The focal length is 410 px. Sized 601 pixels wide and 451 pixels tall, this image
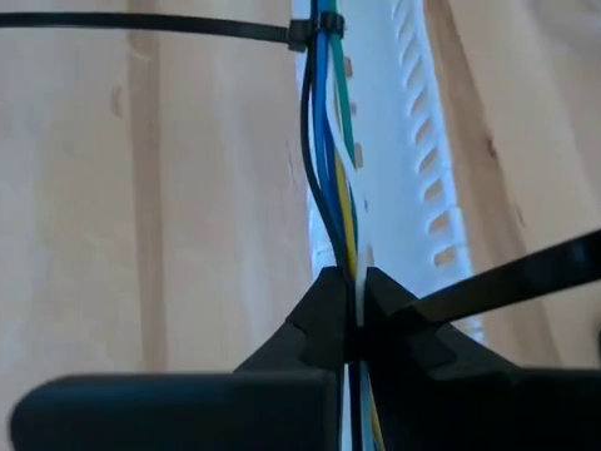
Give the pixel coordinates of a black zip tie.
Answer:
(113,25)

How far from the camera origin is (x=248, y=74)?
205 mm

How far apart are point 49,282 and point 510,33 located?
261 mm

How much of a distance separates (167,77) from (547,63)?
0.202 metres

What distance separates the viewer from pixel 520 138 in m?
0.205

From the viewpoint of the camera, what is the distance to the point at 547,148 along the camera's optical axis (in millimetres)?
204

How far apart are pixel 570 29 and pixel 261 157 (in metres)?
0.191

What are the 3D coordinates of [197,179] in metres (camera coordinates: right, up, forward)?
(-0.047, 0.021, 0.189)

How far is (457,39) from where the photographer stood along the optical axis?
218 mm

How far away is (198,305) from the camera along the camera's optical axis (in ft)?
0.571

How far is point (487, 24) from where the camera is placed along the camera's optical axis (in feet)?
0.728

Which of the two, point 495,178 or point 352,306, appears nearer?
point 352,306

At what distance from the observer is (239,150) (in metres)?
0.194

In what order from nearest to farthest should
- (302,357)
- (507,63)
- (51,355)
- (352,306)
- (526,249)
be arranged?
1. (302,357)
2. (352,306)
3. (51,355)
4. (526,249)
5. (507,63)

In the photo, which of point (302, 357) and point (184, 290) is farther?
point (184, 290)

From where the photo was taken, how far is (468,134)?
0.204 metres

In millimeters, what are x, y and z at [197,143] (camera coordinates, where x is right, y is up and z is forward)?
(-48, 39, 194)

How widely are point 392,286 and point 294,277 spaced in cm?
9.0
